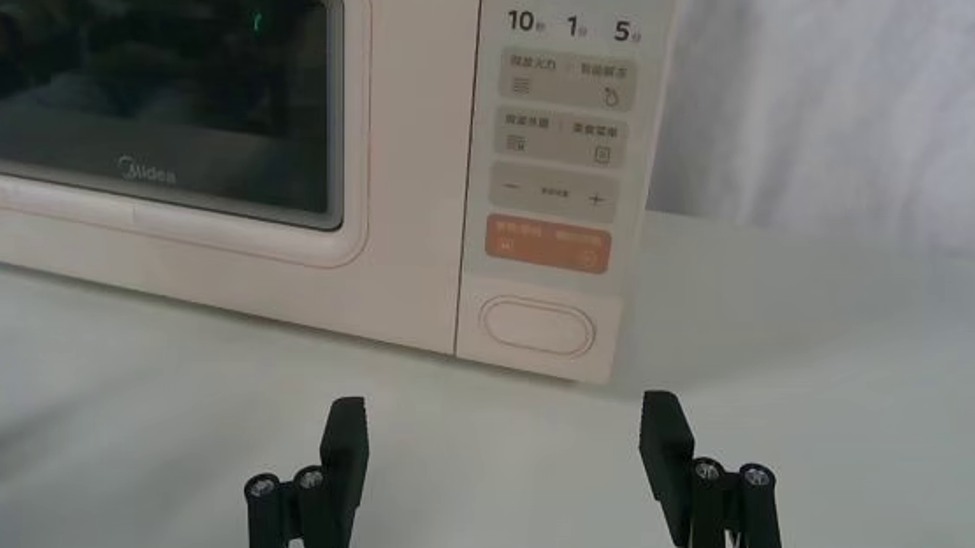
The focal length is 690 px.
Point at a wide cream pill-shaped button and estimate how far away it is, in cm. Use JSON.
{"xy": [538, 325], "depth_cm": 34.6}
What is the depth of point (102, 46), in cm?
34.9
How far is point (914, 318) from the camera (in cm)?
46.4
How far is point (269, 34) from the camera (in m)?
0.327
